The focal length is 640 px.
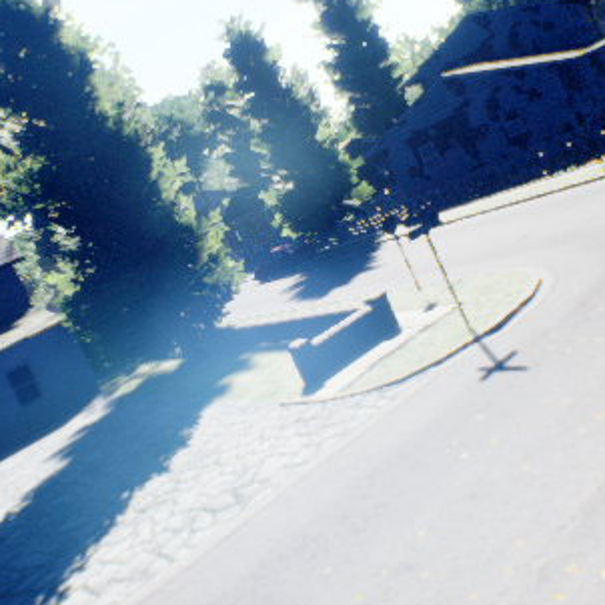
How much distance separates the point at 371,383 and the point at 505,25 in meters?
37.8

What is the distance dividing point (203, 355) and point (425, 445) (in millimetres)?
15259

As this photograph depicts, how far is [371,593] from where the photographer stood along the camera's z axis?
6816 millimetres

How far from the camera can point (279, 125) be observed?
3854 cm

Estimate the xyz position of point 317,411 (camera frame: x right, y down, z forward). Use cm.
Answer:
(24, 203, 1257)

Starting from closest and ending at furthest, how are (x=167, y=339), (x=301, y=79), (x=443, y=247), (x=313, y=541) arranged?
(x=313, y=541), (x=167, y=339), (x=443, y=247), (x=301, y=79)

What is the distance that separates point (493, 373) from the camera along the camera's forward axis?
424 inches

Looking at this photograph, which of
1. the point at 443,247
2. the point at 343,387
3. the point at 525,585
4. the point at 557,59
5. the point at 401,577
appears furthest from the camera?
the point at 557,59

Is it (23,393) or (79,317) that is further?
(23,393)

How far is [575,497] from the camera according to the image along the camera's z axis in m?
6.90

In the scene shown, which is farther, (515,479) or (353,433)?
(353,433)

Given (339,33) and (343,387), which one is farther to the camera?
(339,33)

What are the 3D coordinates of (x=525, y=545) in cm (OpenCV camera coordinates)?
(210, 228, 653)

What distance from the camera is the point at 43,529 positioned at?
1317 cm

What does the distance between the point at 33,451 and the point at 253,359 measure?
27.0 feet

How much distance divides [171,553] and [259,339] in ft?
39.0

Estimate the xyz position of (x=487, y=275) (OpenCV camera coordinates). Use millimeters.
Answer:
(4621, -761, 16629)

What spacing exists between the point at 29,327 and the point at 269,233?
42.3 metres

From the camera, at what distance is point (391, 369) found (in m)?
12.9

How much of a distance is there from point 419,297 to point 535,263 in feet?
10.1

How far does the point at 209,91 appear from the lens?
66128 mm

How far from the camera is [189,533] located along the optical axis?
989 centimetres

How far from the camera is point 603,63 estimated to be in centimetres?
4640
